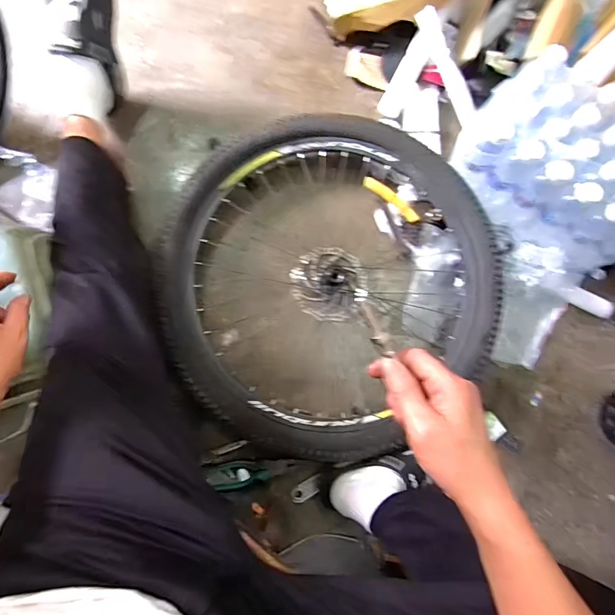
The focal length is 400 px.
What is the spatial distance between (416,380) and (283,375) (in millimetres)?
481

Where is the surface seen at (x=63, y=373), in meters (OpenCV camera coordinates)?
(-0.297, 0.081, 0.485)

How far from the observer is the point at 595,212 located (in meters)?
0.68

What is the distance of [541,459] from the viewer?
0.83m

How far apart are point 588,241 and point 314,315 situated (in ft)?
1.73

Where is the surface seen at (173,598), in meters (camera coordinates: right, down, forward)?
(-0.106, 0.230, 0.315)

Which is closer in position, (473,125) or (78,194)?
(78,194)

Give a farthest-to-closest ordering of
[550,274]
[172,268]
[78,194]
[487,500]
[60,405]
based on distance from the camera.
[550,274] > [172,268] > [78,194] > [60,405] > [487,500]

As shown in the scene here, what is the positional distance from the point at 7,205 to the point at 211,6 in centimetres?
61.1

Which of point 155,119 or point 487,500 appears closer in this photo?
point 487,500

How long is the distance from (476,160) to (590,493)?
72.1 cm

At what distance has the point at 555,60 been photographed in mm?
675

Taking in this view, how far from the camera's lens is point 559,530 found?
2.663ft

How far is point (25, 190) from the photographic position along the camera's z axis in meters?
0.76

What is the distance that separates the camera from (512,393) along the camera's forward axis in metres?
0.84

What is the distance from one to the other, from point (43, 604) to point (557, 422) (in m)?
1.00

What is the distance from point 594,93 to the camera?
2.368ft

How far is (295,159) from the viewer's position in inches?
31.14

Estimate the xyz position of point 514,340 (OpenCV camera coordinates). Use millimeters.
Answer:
(439, 69, 844)

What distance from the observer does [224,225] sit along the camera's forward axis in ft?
2.64

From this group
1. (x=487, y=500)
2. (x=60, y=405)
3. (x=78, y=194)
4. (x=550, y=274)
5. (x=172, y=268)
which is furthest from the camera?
(x=550, y=274)

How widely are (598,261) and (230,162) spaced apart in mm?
723

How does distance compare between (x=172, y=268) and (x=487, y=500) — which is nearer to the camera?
(x=487, y=500)
